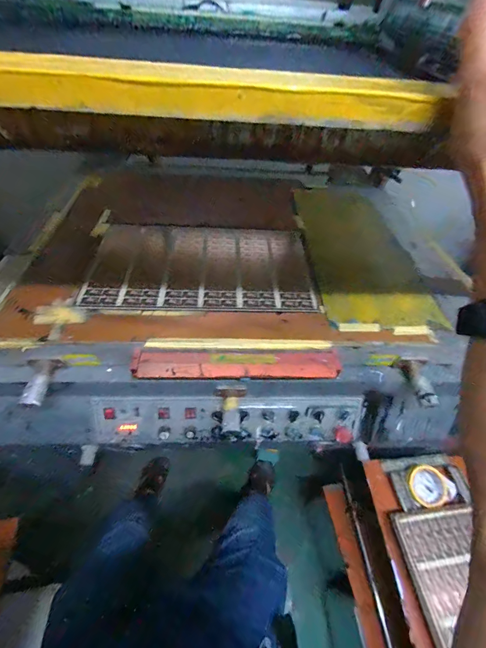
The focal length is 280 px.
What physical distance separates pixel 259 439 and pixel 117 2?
46.45 inches

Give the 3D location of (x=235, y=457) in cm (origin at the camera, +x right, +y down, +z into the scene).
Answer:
(-3.4, 62.1, 130.3)

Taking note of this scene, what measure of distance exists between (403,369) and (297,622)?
107.4cm

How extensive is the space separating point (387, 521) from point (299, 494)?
547mm

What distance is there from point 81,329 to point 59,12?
80.4 centimetres

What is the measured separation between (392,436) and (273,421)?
1.002 feet

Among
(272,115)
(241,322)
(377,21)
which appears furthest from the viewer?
(377,21)

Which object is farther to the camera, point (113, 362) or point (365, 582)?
point (365, 582)

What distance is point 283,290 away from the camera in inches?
25.40

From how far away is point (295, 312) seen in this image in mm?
605

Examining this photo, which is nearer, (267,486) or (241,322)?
(241,322)

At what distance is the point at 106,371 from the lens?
1.914ft

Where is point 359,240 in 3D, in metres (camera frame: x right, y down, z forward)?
(0.329, -0.237, 0.798)

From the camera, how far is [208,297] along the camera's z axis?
2.019ft

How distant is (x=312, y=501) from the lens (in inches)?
44.71

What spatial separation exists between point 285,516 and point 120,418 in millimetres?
927

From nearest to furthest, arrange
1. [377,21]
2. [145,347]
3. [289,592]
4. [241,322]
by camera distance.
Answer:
1. [145,347]
2. [241,322]
3. [377,21]
4. [289,592]

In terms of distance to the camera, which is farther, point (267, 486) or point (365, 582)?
point (267, 486)

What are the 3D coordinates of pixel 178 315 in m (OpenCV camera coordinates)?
(-0.133, -0.018, 0.584)

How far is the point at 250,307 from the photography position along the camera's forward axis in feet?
1.99

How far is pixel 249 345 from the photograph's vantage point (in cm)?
54.4

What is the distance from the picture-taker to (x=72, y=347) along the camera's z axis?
0.54 m

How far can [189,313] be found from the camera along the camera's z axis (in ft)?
1.93
